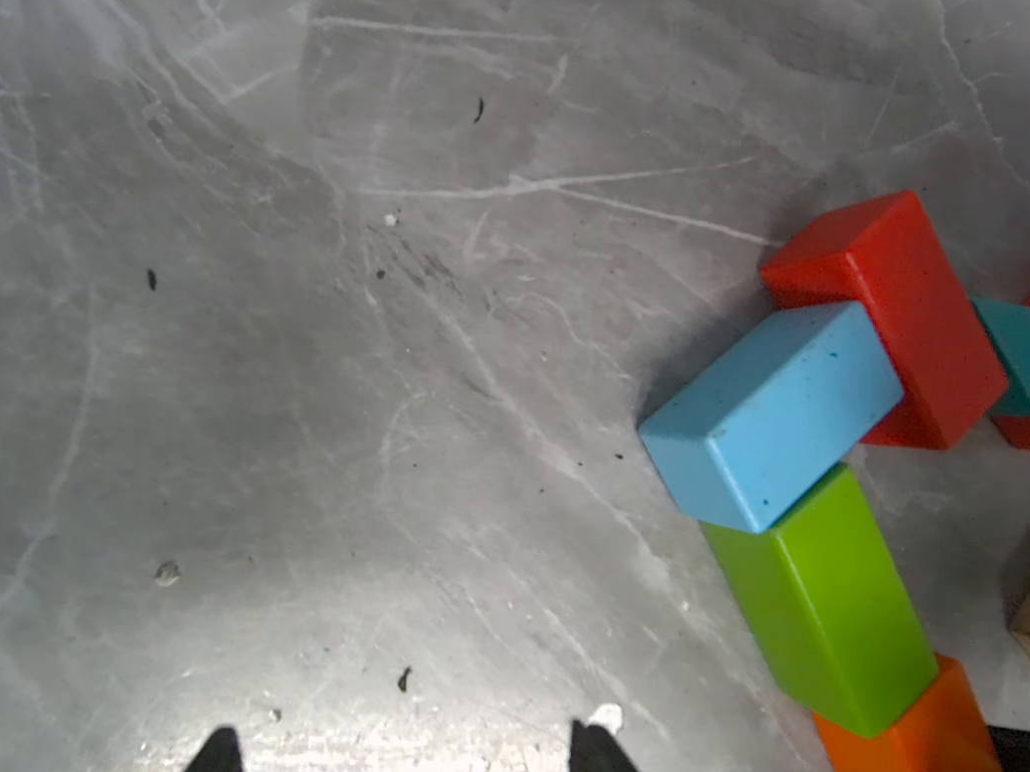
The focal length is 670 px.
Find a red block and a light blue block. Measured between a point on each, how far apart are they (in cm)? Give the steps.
Red block: pixel (866, 256), depth ≈ 16.9 cm
Light blue block: pixel (786, 400), depth ≈ 16.3 cm
Gap in the image plane ≈ 4.2 cm
Depth gap = 16.9 − 16.3 = 0.6 cm
Total distance = √(gap in the image plane² + depth gap²) = √(4.2² + 0.6²) = 4.2 cm
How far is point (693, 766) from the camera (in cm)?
18.7
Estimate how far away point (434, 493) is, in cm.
16.7
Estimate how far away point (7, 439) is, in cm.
14.2
